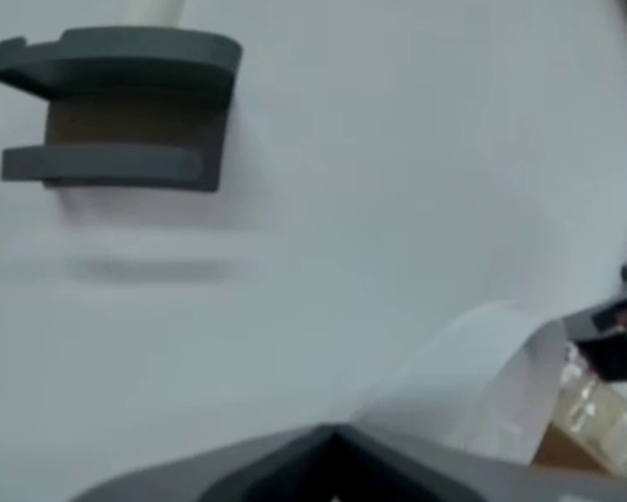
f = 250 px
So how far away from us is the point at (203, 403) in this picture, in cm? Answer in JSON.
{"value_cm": 28.3}
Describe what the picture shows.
A dark grey, bracket-shaped object is at the upper left against a plain whitish surface, with a curled white sheet, a clear item and something brown at the lower right, and dark gripper parts along the bottom edge.
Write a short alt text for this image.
Dark grey bracket-like object on a whitish surface
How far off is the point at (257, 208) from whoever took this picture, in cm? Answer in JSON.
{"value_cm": 25.7}
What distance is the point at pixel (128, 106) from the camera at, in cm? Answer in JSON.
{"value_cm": 18.8}
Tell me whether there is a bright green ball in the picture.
No, there isn't.
